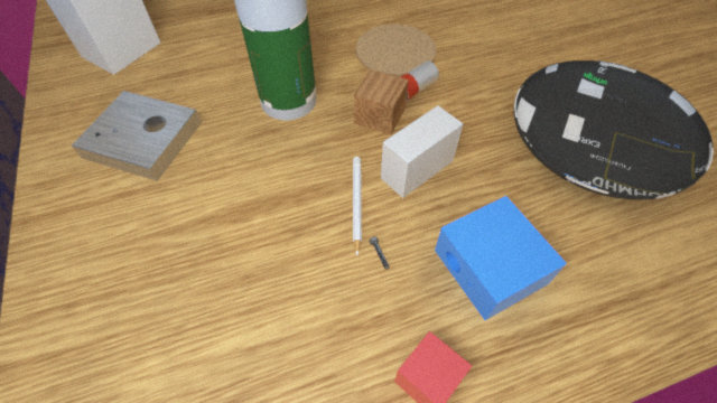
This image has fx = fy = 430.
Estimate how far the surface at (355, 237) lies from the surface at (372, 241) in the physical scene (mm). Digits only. 15
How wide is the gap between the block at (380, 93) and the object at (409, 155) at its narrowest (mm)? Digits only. 36
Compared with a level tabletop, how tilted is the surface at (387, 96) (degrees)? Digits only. 0
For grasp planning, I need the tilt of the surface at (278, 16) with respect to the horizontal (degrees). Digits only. 89
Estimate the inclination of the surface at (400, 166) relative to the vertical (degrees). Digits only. 0
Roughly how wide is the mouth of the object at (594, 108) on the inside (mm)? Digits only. 187
